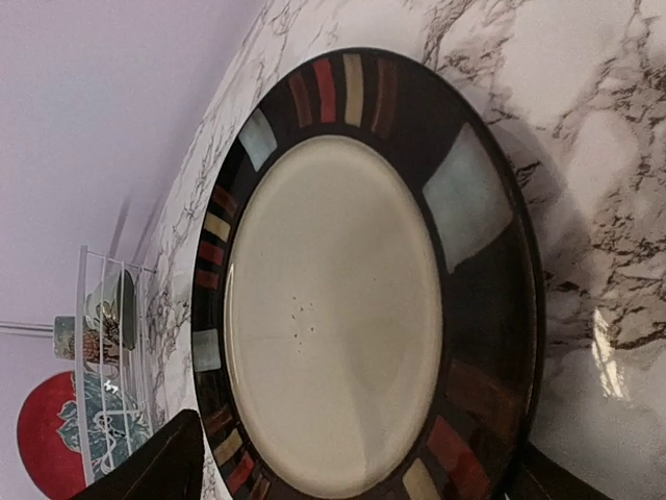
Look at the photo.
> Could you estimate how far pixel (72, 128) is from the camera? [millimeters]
352 mm or so.
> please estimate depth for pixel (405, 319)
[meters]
Depth: 0.110 m.
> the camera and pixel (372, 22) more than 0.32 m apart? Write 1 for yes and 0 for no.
0
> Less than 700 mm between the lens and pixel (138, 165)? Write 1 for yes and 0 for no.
1
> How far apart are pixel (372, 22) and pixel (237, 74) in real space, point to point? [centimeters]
Around 18.5 cm, point to point.
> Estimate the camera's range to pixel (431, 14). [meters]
It's roughly 0.124 m from the lens.
